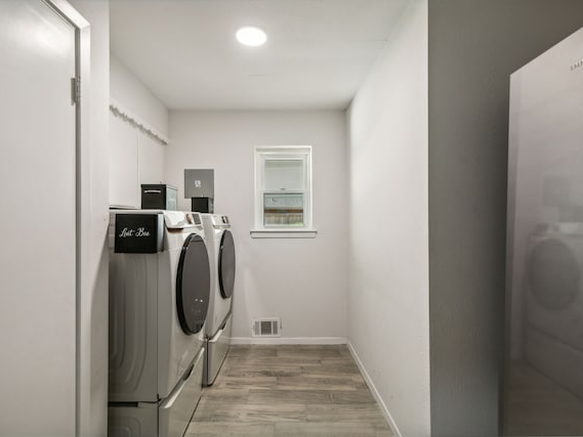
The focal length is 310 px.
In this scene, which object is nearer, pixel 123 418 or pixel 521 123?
pixel 521 123

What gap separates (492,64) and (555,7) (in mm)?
383

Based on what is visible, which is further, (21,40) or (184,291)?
(184,291)

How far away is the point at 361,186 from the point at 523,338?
1.69 m

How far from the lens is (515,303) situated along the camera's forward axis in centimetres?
109

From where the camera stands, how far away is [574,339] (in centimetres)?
92

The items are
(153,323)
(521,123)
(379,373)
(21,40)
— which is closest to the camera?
(21,40)

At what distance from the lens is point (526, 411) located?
3.50ft

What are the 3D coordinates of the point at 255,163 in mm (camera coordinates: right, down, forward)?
(-379, -579, 3258)

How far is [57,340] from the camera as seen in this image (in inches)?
40.9

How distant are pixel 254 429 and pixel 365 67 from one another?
250cm

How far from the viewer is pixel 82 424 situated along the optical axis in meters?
1.15

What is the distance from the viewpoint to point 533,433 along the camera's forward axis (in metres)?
1.04

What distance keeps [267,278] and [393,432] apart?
1.74 metres

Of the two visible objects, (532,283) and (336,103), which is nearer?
(532,283)

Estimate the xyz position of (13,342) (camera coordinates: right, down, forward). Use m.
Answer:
(-0.79, 0.35, 0.86)

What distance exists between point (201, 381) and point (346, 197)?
6.90 ft

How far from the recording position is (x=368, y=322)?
2.41 metres

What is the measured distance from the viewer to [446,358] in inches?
54.9

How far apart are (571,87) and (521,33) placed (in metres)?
0.71

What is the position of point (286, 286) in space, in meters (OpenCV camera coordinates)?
(-0.06, 0.69, 3.21)

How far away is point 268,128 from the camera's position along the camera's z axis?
3.21 metres

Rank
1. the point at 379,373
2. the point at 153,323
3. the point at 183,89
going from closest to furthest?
the point at 153,323 → the point at 379,373 → the point at 183,89
